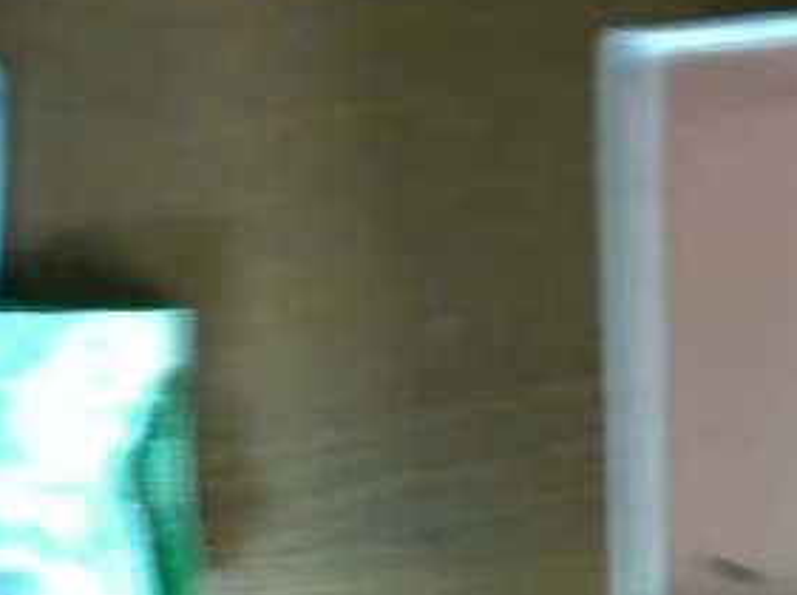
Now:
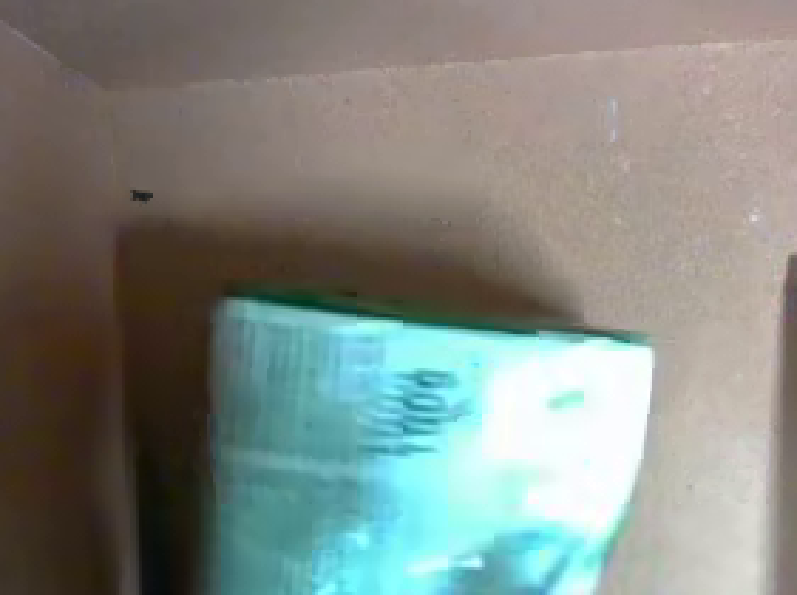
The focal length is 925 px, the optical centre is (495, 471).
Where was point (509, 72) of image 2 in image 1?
out of view
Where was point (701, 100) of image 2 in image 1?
out of view
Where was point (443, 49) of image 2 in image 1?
out of view
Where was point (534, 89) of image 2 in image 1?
out of view
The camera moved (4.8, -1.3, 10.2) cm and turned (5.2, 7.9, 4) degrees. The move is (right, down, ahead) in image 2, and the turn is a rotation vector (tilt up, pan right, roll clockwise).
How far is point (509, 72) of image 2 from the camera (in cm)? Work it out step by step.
Same point in image 1: out of view, so can't triangulate
Estimated depth ≈ 13.4 cm
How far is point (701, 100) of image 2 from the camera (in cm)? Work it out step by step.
Same point in image 1: out of view, so can't triangulate
Estimated depth ≈ 13.5 cm
